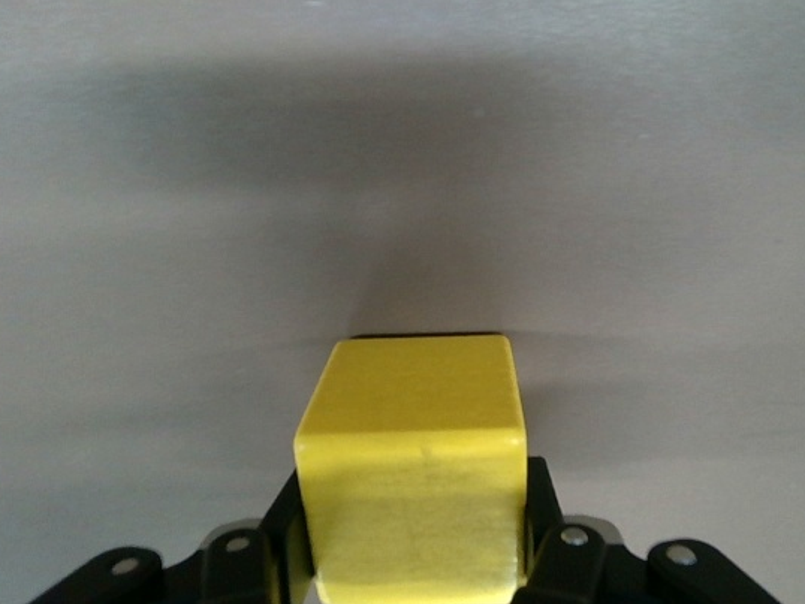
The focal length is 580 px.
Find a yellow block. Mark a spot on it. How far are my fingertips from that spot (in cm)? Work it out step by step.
Where the fingertips would meet: at (422, 485), depth ≈ 16.4 cm
Yellow block: at (412, 440), depth ≈ 11.9 cm
Forward = object depth - fingertip depth = 11.9 - 16.4 = -4.5 cm
Right of the fingertips ≈ 0.1 cm
Down from the fingertips ≈ -2.6 cm
Distance = sqrt(forward^2 + right^2 + down^2) = sqrt((-4.5)^2 + 0.1^2 + (-2.6)^2) = 5.2 cm
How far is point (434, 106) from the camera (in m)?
0.140
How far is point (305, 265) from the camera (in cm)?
15.4
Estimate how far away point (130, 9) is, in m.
0.133
